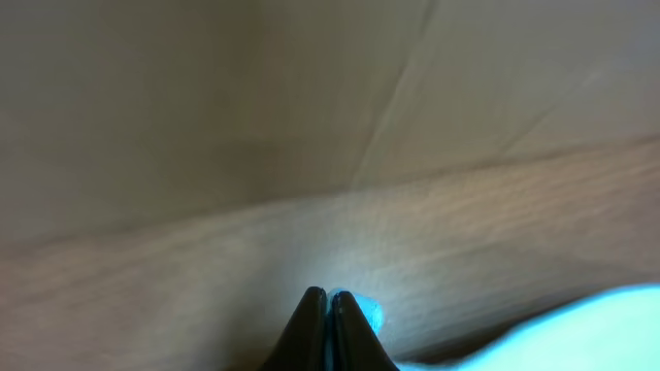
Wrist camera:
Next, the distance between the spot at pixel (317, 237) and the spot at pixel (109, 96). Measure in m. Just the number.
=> 0.19
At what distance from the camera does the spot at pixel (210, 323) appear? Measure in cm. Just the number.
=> 25
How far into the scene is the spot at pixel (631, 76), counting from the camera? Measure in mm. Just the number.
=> 221
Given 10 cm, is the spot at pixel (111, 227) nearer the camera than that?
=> no
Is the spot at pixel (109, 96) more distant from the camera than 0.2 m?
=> no
